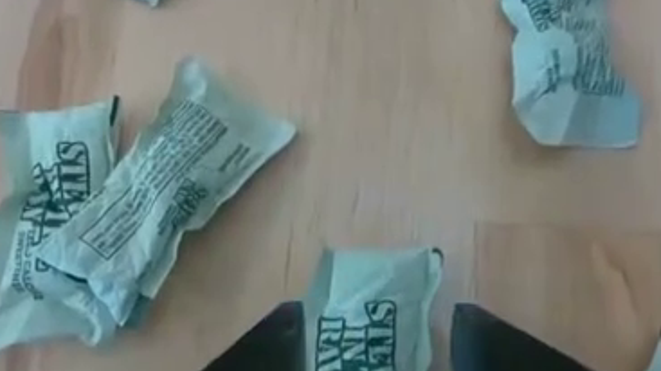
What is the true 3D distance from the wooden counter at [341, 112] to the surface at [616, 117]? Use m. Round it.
0.06 meters
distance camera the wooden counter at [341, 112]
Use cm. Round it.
14 centimeters
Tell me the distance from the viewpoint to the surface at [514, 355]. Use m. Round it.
0.08 meters
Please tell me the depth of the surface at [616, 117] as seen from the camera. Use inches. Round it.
5 inches
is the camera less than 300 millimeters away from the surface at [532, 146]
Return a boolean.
True
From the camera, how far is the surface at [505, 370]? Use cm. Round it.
8 centimeters
